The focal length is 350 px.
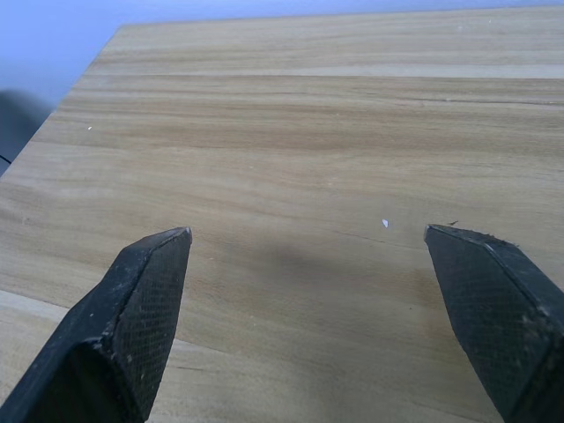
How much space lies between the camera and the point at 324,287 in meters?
0.127

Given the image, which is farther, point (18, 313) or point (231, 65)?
point (231, 65)

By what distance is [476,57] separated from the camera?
0.587 feet

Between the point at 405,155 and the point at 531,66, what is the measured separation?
82mm

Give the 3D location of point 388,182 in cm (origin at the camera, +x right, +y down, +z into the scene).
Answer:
(4.5, -1.2, 14.7)

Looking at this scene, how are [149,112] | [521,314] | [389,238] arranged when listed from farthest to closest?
[149,112]
[389,238]
[521,314]

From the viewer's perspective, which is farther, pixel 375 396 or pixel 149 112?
pixel 149 112

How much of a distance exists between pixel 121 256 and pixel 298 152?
4.36 inches

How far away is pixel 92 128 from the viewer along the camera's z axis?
0.222m

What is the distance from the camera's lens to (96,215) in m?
0.177

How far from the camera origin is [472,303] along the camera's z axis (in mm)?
77

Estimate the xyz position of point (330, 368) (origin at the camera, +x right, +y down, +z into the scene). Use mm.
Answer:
(16, 51, 111)

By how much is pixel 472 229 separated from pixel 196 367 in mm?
112

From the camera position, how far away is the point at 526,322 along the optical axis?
0.202 ft

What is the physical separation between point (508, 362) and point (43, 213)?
0.213 meters

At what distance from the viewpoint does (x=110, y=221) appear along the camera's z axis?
0.566ft

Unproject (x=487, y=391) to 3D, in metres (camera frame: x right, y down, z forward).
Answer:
(0.043, 0.038, 0.071)

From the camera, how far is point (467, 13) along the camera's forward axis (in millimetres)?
198

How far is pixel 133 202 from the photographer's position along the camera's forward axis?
0.581ft

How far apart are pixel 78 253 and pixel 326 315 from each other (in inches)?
4.81

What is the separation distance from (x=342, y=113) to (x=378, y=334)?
0.366 feet

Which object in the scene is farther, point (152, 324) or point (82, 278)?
point (82, 278)

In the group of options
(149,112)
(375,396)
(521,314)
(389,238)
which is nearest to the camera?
(521,314)
